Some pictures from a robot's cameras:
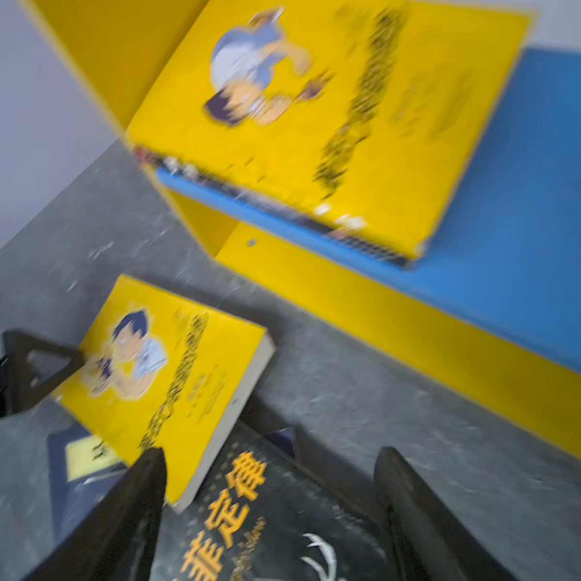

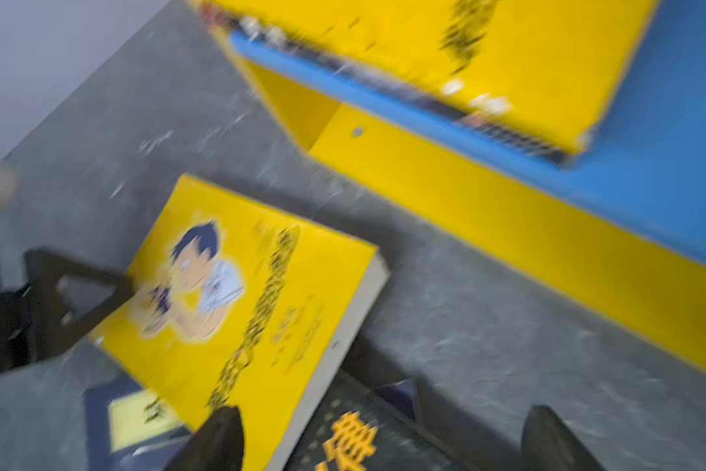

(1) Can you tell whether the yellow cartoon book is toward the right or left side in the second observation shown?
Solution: left
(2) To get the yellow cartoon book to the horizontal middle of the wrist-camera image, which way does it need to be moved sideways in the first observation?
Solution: right
